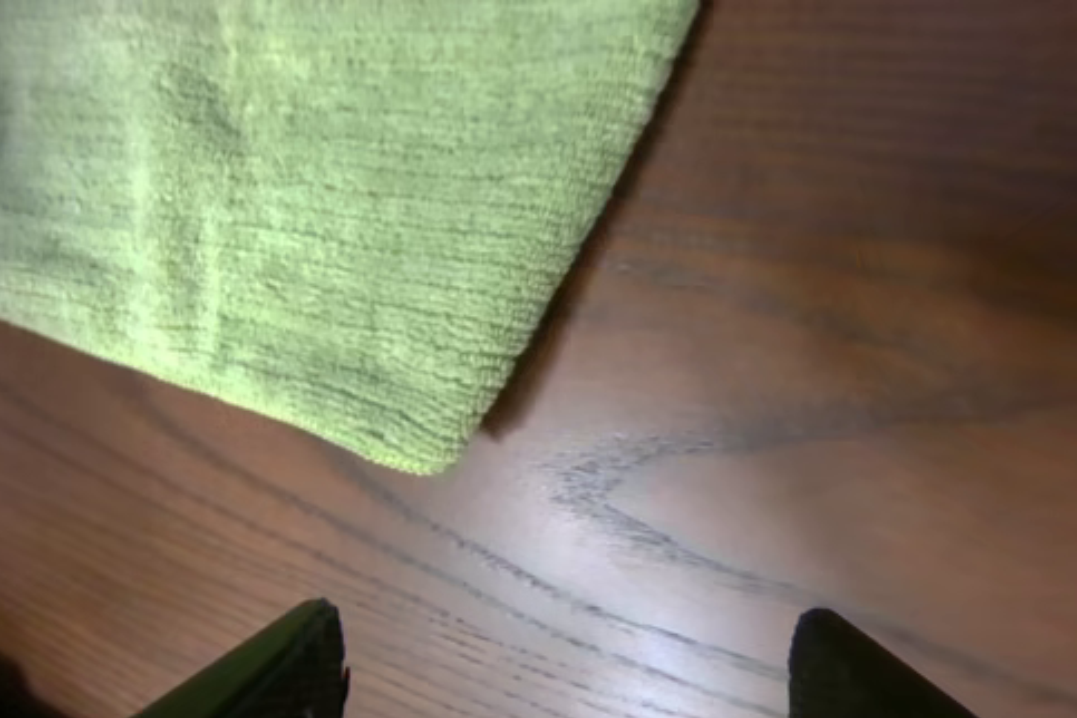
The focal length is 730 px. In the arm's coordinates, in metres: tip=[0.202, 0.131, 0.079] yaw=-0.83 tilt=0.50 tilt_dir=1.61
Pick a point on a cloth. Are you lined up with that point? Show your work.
Cloth: pixel (275, 188)
Where the gripper would land: (706, 502)
Offset right in the image ~ -0.128 m
Offset up in the image ~ 0.082 m
Image right, in the arm's axes = (cos(yaw), sin(yaw)) = (cos(-0.83), sin(-0.83)) = (0.675, -0.738)
Image up, in the arm's axes = (-sin(yaw), cos(yaw)) = (0.738, 0.675)
Move = offset right * image right + offset up * image up = -0.128 * (0.675, -0.738) + 0.082 * (0.738, 0.675) = (-0.026, 0.150) m
Goal = tip + move = (0.202, 0.131) + (-0.026, 0.150) = (0.176, 0.281) m
Length of the move = sqrt((-0.026)**2 + 0.150**2) = 0.152 m
Lined up (within 0.02 m)? 0.152 >= 0.02, so no
